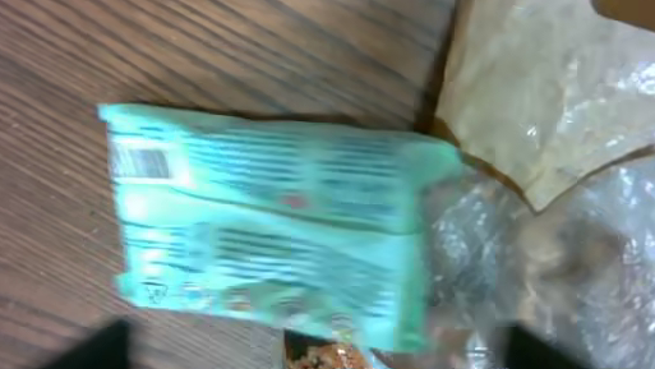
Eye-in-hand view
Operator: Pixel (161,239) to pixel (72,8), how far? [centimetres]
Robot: Taking depth into account, pixel (161,239) and pixel (72,8) are 9.2 centimetres apart.
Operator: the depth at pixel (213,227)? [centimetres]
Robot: In this image, the depth of pixel (213,227) is roughly 13.9 centimetres.
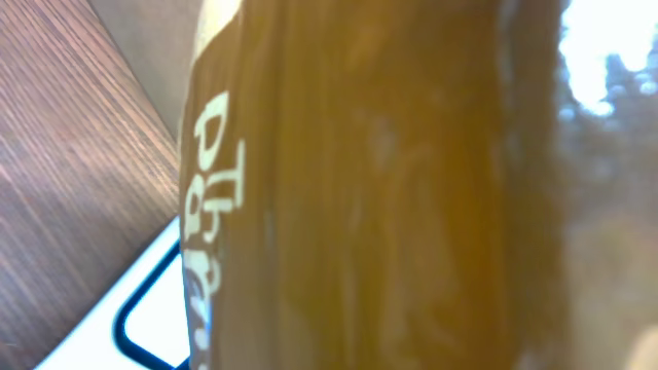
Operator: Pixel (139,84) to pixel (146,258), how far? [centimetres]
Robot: Taking depth into account, pixel (139,84) and pixel (146,258) are 19.8 centimetres apart.
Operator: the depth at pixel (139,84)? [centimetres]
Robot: In this image, the depth of pixel (139,84) is roughly 30.1 centimetres.
